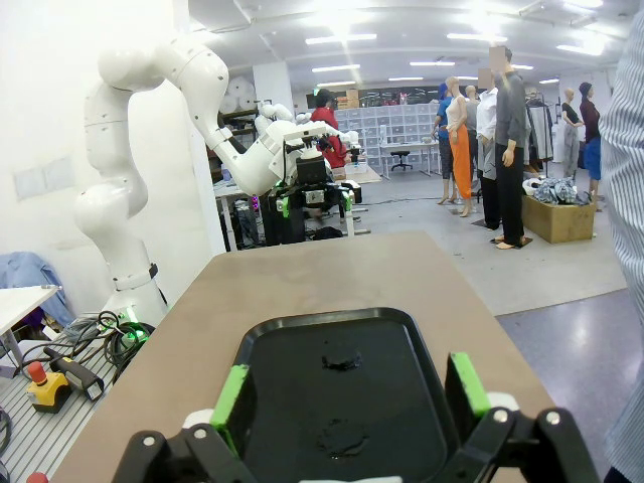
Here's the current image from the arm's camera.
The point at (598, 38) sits 360 cm from the camera.
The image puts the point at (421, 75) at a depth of 533 cm.
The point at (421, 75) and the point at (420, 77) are 4 cm apart.
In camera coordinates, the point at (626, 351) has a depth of 139 cm.
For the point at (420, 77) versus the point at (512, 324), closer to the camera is the point at (512, 324).
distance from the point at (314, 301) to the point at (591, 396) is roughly 148 cm
